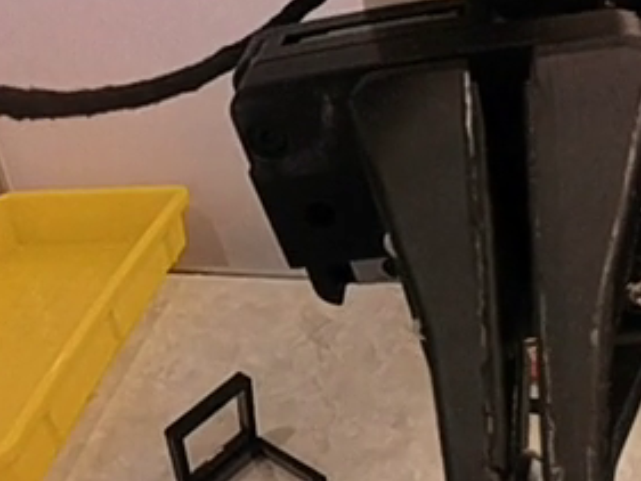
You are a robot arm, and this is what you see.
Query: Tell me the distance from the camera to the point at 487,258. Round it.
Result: Somewhere near 4 inches.
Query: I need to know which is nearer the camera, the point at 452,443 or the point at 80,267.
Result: the point at 452,443
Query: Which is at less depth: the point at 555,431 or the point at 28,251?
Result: Pretty sure it's the point at 555,431.
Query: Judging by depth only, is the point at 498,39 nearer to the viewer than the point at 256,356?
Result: yes
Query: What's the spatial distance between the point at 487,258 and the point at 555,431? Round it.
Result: It comes to 1 inch.
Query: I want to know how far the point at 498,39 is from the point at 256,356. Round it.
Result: Around 22 inches.
